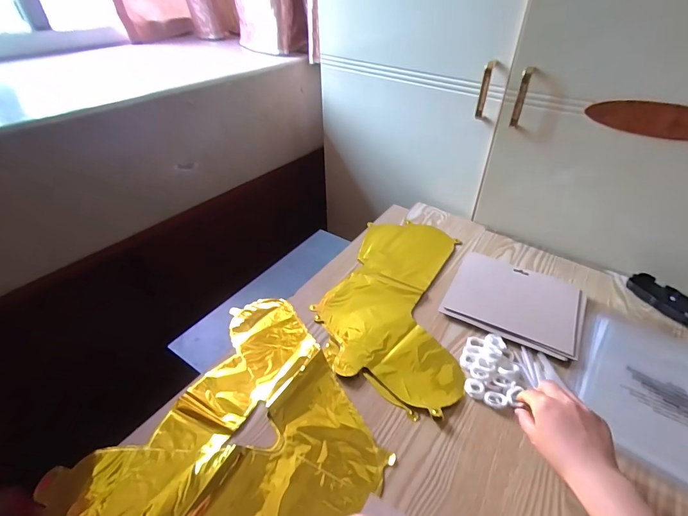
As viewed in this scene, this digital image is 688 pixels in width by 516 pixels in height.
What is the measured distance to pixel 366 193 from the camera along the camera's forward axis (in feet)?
3.52

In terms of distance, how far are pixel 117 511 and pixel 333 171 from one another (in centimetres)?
89.1

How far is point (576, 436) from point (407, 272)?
0.38 metres

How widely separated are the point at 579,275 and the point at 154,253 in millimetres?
967

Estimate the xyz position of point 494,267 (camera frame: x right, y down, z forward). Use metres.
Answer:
(0.284, 0.019, 0.687)

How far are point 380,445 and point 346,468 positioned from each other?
5.1 cm

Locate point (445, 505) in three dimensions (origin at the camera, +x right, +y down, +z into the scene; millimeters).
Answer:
(113, 274, 403)

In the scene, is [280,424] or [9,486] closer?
[280,424]

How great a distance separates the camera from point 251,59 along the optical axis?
1.75 m

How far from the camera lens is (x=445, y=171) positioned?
1.00m

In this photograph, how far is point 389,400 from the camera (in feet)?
1.62

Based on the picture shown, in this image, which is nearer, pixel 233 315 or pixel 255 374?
pixel 255 374

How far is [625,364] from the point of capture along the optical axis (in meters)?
0.54

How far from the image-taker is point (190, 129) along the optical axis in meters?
0.90

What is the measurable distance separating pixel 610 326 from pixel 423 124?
64.9cm

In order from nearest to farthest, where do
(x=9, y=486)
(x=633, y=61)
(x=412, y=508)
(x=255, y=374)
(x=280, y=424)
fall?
(x=412, y=508)
(x=280, y=424)
(x=255, y=374)
(x=633, y=61)
(x=9, y=486)

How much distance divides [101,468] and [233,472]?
16.0cm

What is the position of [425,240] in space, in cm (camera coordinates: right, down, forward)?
(16.9, -3.6, 74.9)

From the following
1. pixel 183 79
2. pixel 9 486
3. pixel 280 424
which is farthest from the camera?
pixel 183 79

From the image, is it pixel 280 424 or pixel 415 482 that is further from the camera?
pixel 280 424

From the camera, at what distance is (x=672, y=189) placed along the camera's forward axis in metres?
0.66

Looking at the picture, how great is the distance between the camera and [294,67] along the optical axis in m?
1.04

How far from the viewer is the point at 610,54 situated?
615 mm
